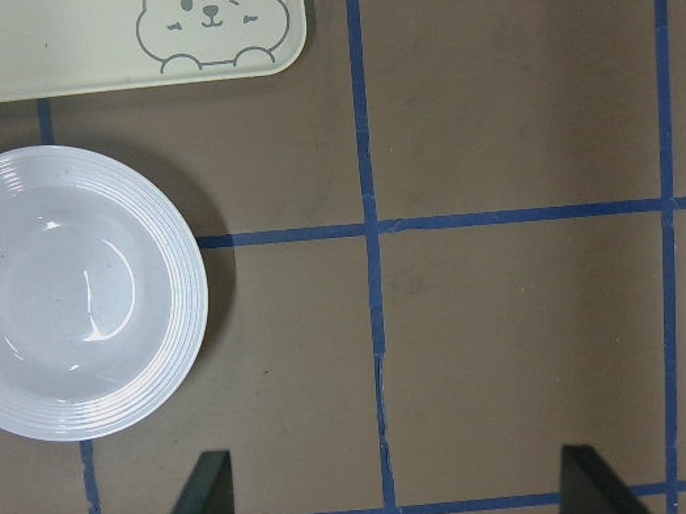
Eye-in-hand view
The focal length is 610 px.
(1) Give the 3D distance separating pixel <632, 283> and pixel <9, 434>.
Options: 52.5 centimeters | 31.3 centimeters | 87.8 centimeters | 147.0 centimeters
Solution: 52.5 centimeters
(2) I'm checking: pixel <632, 283> further than 91 centimeters from the camera?
Options: Yes | No
Solution: No
(3) Does pixel <9, 434> fall at a range of less than 100 centimeters from the camera?
Options: Yes | No
Solution: Yes
(4) how far away is pixel <649, 268> from pixel <471, 488>
Options: 14.2 centimeters | 8.6 centimeters | 23.5 centimeters
Solution: 23.5 centimeters
(5) Depth reading at pixel <471, 488>?
Options: 14.1 centimeters | 7.4 centimeters | 26.9 centimeters | 51.2 centimeters
Solution: 51.2 centimeters
(6) Calculate the distance from pixel <661, 424> to pixel <508, 66>.
Options: 67.1 centimeters | 32.4 centimeters | 15.7 centimeters | 138.7 centimeters
Solution: 32.4 centimeters
(7) How far off is pixel <661, 424> from whoever took this picture?
Options: 87.0 centimeters | 50.6 centimeters | 29.5 centimeters | 17.1 centimeters
Solution: 50.6 centimeters
(8) What distance separates pixel <392, 81> from the camera?
Options: 206.4 centimeters | 98.2 centimeters | 46.7 centimeters | 22.2 centimeters
Solution: 46.7 centimeters
